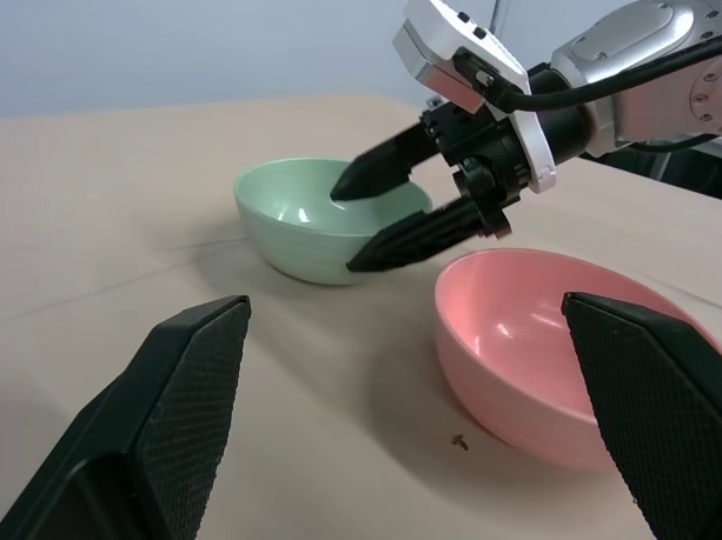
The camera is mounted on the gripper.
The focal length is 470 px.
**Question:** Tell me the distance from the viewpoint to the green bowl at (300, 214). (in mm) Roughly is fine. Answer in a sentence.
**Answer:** The z-distance from the camera to the green bowl at (300, 214) is 366 mm.

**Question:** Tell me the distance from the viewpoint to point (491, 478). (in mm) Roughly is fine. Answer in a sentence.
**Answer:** The z-distance from the camera to point (491, 478) is 207 mm.

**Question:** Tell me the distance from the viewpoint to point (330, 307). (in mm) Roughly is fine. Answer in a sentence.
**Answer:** The z-distance from the camera to point (330, 307) is 302 mm.

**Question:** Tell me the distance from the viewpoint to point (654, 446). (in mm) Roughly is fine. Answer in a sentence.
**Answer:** The z-distance from the camera to point (654, 446) is 71 mm.

